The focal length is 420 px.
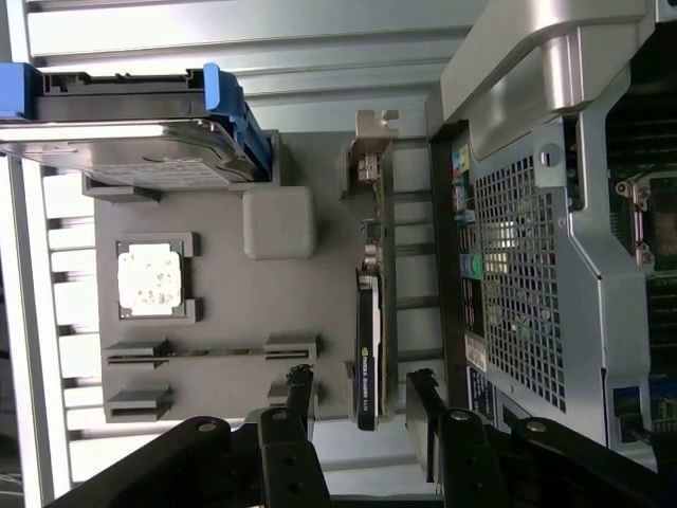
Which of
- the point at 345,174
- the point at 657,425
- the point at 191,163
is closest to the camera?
the point at 191,163

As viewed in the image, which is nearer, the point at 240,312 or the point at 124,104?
the point at 124,104

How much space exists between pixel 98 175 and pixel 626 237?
13.60 inches

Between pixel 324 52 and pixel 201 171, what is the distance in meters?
0.15

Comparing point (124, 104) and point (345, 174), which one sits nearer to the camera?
point (124, 104)

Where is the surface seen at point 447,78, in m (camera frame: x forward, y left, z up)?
(0.243, -0.065, 0.106)

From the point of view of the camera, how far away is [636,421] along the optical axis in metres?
0.15

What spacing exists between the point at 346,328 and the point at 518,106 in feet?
0.60

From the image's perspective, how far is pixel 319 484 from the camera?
0.248 feet

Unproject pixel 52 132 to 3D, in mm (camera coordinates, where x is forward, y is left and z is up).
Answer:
(157, 109, 48)

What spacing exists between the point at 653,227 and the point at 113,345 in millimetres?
391

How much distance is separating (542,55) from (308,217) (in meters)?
0.11

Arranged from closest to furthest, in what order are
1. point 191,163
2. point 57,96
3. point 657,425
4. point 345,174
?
point 57,96
point 191,163
point 345,174
point 657,425

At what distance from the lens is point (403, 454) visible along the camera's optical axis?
31.5 cm

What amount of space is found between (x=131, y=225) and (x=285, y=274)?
117mm

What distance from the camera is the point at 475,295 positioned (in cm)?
27.2

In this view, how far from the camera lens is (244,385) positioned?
306 mm

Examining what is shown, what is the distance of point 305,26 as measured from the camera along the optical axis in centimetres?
30.8

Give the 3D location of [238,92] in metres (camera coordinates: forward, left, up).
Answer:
(0.159, 0.038, 0.064)

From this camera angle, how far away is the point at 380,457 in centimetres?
31.5

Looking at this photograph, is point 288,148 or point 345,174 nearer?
point 345,174

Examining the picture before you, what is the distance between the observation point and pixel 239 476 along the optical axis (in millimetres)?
95

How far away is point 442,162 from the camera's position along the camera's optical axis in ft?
0.96
